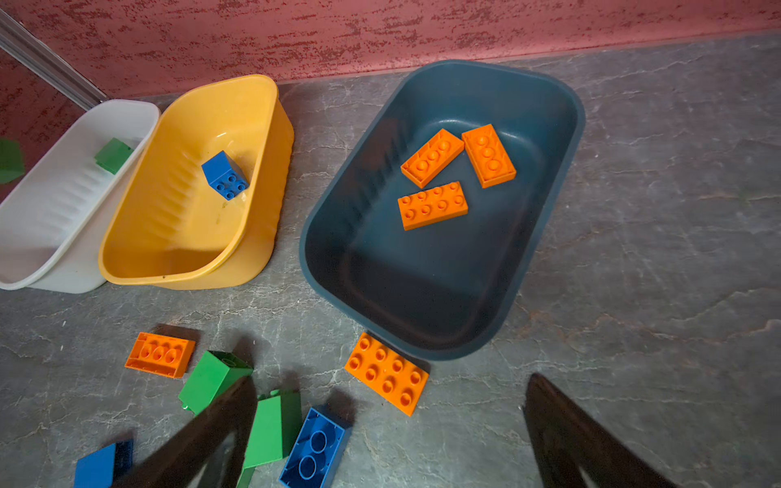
In normalised coordinates running from -1 at the right edge to +1 at the left edge, is the yellow tub at pixel <183, 239>'s horizontal coordinate negative or positive? positive
Should a rope on the yellow tub at pixel <183, 239> be pulled rightwards to centre it in the frame? yes
